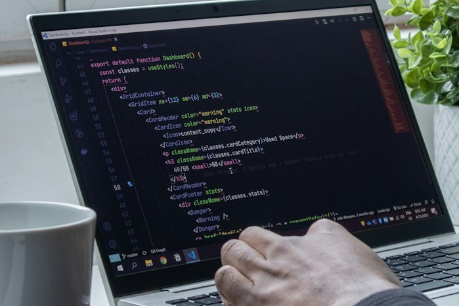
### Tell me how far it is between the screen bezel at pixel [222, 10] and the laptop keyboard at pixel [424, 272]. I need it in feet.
0.8 feet

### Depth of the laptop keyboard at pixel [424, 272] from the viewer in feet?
3.7 feet

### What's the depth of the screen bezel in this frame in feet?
4.0 feet

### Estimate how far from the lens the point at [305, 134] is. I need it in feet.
4.0 feet

